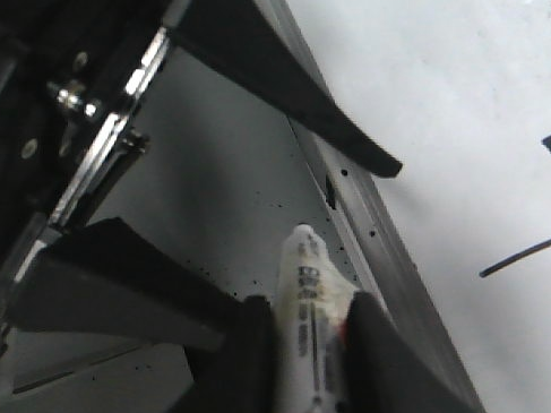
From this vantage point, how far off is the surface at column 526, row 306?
About 0.206 m
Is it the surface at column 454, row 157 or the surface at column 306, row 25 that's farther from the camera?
The surface at column 306, row 25
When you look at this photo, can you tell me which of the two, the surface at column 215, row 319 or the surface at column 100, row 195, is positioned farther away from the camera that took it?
The surface at column 100, row 195
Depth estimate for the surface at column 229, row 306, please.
About 0.162 m
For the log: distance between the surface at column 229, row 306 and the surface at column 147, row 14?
About 0.083 m
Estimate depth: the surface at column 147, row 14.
About 0.148 m
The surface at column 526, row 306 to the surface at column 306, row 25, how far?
About 0.166 m
